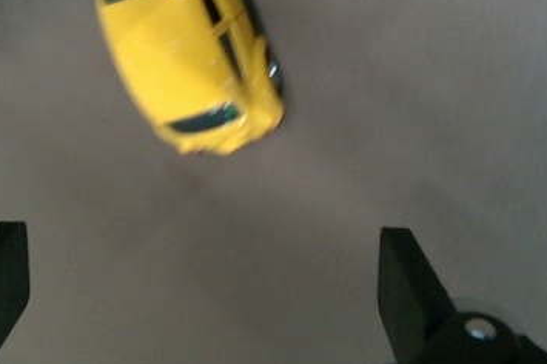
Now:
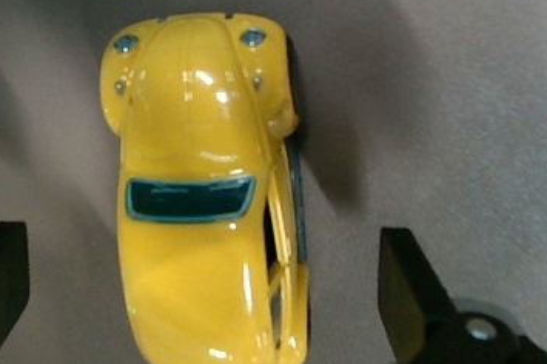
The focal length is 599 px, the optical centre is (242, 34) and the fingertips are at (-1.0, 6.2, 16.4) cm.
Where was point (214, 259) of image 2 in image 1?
[166, 12]
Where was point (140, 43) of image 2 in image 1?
out of view
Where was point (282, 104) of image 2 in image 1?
out of view
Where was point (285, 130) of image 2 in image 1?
out of view
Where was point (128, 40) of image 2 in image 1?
out of view
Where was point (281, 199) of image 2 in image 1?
out of view
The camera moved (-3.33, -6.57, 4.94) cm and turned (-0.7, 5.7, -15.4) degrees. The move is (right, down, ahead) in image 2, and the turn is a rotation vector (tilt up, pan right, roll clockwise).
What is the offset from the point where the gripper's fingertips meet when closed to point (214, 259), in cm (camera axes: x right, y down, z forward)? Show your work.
Same point in image 1: (166, 12)
Lens distortion: small
Without the rotation = (166, 12) rotated by (0.7, -5.7, 15.4) degrees = (115, -23)
Parallax in y = -23 - 259 = -282 px
Pixels from centre = -23 - 34 = -57 px
Depth = (focal length * move down - pixels from centre * move ahead) / parallax = (599 * (-6.57) - (-57) * 4.94) / (-282) = (-3935.43 - (-281.58)) / (-282) = -3653.85 / (-282) = 13.0 cm
Right of the camera = (x - centre x) * depth / focal length = (214 - 242) * 13.0 / 599 = -0.6 cm
Down from the camera = (y - centre y) * depth / focal length = (259 - 34) * 13.0 / 599 = 4.9 cm
Offset = (right, down, depth) - fingertips = (-0.6, 4.9, 13.0) - (-1.0, 6.2, 16.4) = (0.4, -1.3, -3.4) cm
Between the fingers? maybe
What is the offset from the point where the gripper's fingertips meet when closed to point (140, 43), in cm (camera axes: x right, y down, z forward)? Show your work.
Same point in image 1: out of view, so can't triangulate
Estimated depth ≈ 14.9 cm
Right of the camera = (x - centre x) * depth / focal length = (140 - 242) * 14.9 / 599 = -2.5 cm
Down from the camera = (y - centre y) * depth / focal length = (43 - 34) * 14.9 / 599 = 0.2 cm
Offset = (right, down, depth) - fingertips = (-2.5, 0.2, 14.9) - (-1.0, 6.2, 16.4) = (-1.5, -6.0, -1.5) cm
Between the fingers? no
